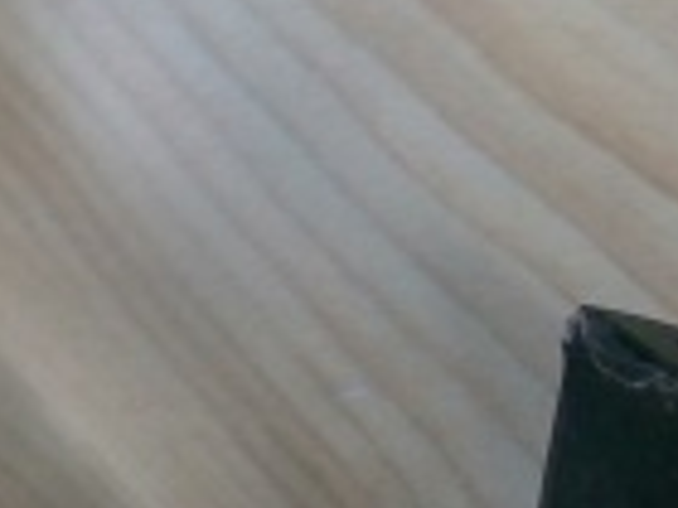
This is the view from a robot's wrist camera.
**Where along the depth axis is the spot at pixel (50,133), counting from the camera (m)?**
Depth: 0.15 meters.

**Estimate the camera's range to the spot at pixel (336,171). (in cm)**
It's about 15 centimeters away.

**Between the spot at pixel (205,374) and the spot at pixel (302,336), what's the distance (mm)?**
They're about 14 millimeters apart.

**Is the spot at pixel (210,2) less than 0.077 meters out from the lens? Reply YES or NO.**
NO

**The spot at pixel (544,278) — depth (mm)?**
It's about 153 millimeters away.

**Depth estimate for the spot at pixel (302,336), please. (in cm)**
Roughly 14 centimeters.

